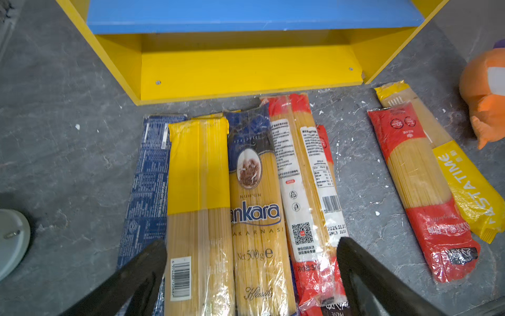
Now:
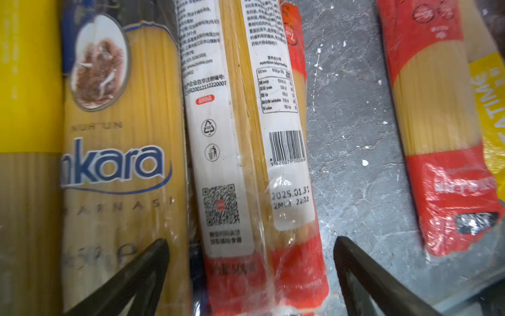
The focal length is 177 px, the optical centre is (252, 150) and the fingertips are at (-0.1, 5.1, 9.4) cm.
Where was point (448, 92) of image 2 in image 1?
[422, 168]
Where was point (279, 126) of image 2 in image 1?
[326, 193]
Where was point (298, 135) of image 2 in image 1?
[336, 197]
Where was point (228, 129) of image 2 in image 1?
[303, 195]
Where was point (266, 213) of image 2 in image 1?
[325, 237]
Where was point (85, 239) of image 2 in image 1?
[250, 246]
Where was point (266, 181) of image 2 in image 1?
[323, 221]
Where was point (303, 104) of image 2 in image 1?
[334, 178]
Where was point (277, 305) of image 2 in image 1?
[336, 291]
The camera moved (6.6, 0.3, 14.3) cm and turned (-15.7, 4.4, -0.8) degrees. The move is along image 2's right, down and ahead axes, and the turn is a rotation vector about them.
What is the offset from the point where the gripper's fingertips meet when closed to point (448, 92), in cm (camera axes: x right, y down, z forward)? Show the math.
In image 1: (422, 168)
Lens distortion: small
Corrected for the turn = (422, 168) rotated by (15.7, -4.4, 0.8) degrees = (399, 122)
Shift in x = 399 - 448 = -49 px
Pixels from centre = 399 - 252 = 147 px
Depth = (focal length · move right - pixels from centre · move ahead) / shift = (177 · 6.6 - 147 · 14.3) / (-49) = (1168.2 - 2102.1) / (-49) = -933.9 / (-49) = 19.1 cm
Right of the camera ≈ 21.2 cm
Down from the camera ≈ -5.7 cm
Offset = (right, down, depth) - fingertips = (21.2, -5.7, 19.1) - (-0.1, 5.1, 9.4) = (21.3, -10.8, 9.7) cm
Between the fingers? no
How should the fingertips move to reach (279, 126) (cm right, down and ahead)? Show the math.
In image 1: (326, 193)
Lens distortion: small, but non-square pixels can throw off triangulation
Depth ≈ 11.7 cm
Right of the camera = (x - centre x) · depth / focal length = (279 - 252) · 11.7 / 177 = 1.8 cm
Down from the camera = (y - centre y) · depth / focal length = (126 - 150) · 11.7 / 177 = -1.6 cm
Offset = (right, down, depth) - fingertips = (1.8, -1.6, 11.7) - (-0.1, 5.1, 9.4) = (1.9, -6.7, 2.3) cm
Between the fingers? no
